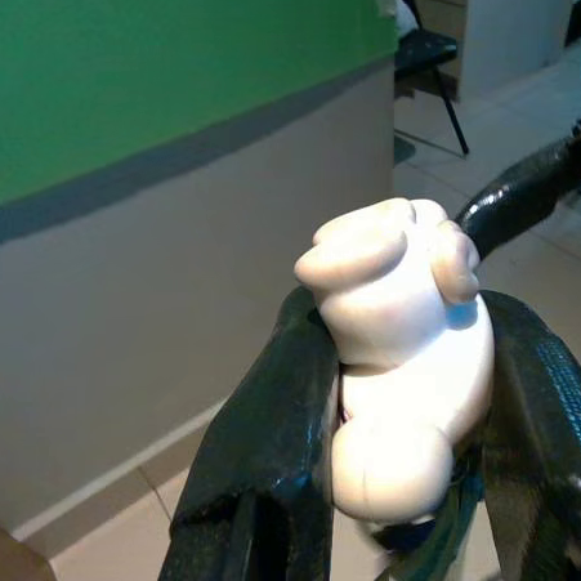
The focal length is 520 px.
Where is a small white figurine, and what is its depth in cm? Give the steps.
Position in the image: (385, 271)
Edges: (377, 204), (429, 512)
Span in pixels = √((429 - 377)² + (512 - 204)²) = 312 px
Physical span ≈ 4.7 cm
Depth = focal length × physical span / span in pixels = 520 × 4.7 / 312 = 7.8 cm
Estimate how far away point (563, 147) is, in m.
0.170
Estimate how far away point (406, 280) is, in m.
0.076
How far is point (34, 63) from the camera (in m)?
0.439
